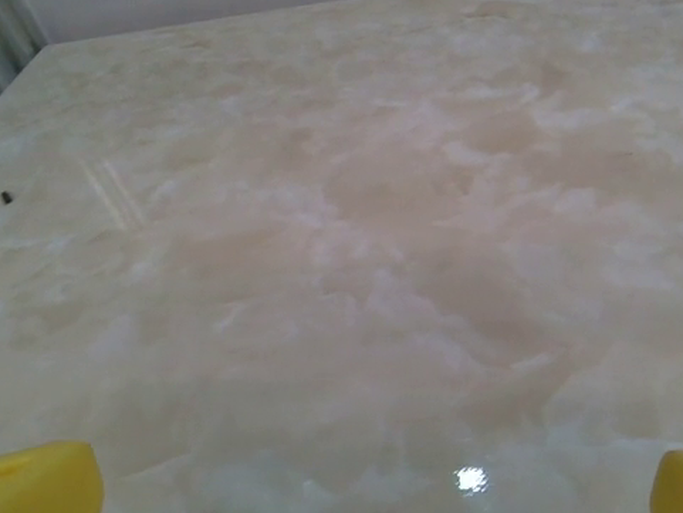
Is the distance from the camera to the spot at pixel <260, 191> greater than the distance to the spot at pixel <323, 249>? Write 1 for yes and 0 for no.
1
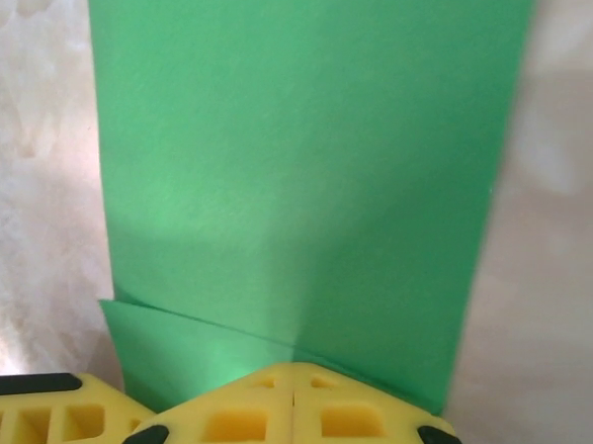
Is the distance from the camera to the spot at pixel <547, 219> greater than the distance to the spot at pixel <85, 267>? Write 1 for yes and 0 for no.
0
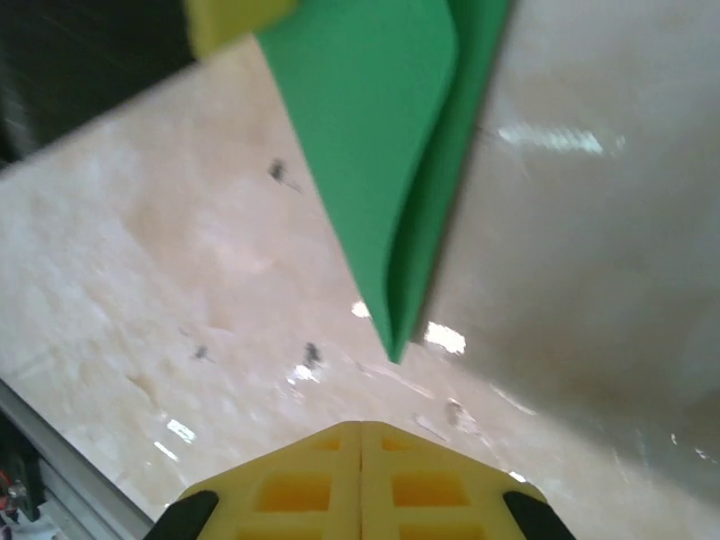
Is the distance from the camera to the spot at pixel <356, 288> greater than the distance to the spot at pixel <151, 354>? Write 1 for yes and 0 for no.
0
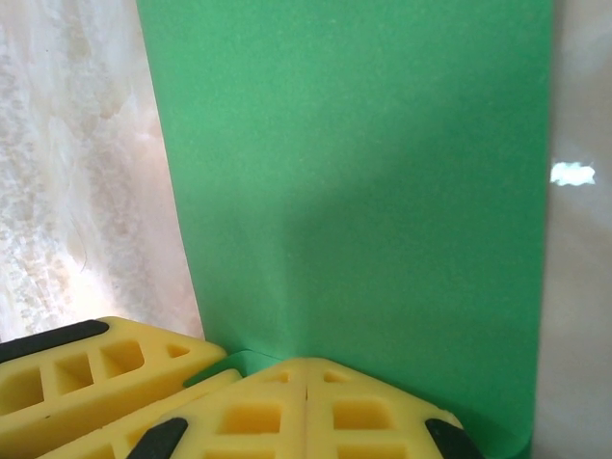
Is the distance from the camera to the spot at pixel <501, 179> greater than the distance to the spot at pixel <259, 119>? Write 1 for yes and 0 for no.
0
